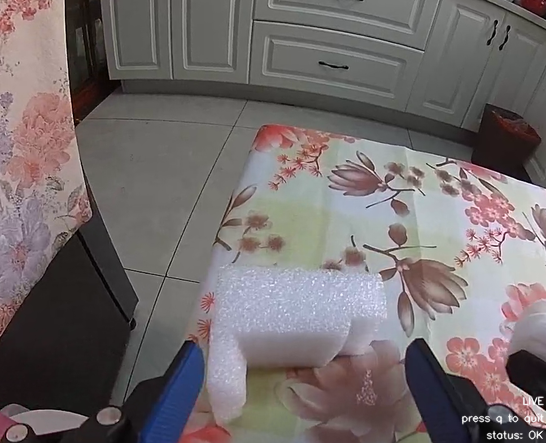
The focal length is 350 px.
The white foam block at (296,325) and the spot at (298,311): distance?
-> 0.006 m
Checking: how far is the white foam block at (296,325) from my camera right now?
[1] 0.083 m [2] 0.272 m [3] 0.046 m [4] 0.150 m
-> [4] 0.150 m
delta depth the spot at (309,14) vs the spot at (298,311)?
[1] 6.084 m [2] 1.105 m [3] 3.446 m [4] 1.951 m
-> [2] 1.105 m
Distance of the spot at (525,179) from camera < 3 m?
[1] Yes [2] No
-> [1] Yes
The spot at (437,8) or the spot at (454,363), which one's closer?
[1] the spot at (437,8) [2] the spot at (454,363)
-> [2] the spot at (454,363)
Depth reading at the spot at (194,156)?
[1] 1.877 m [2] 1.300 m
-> [2] 1.300 m
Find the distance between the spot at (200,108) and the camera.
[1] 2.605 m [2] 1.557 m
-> [2] 1.557 m
